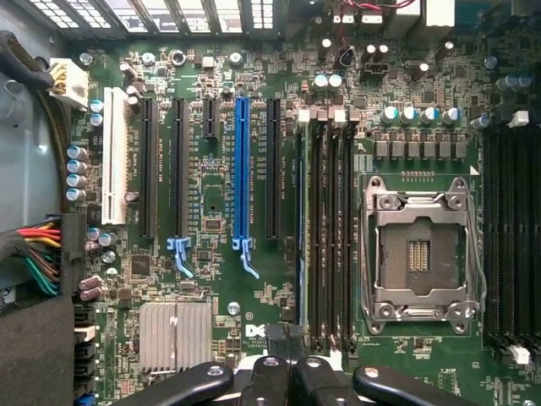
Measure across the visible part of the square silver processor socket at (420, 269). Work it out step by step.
Real size ≈ 8.4 cm
Edge pixels: (420, 192), (420, 320)
Size in the image = 320 - 192 = 128 px
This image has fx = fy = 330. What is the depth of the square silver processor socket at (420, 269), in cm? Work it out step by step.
Distance from the camera = focal length × real size / size in the image = 330 × 8.4 / 128 = 21.7 cm
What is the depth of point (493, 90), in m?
0.223
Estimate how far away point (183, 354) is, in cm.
21.0
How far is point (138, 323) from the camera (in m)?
0.220
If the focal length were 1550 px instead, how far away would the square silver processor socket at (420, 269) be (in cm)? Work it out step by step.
Distance from the camera = focal length × real size / size in the image = 1550 × 8.4 / 128 = 101.7 cm
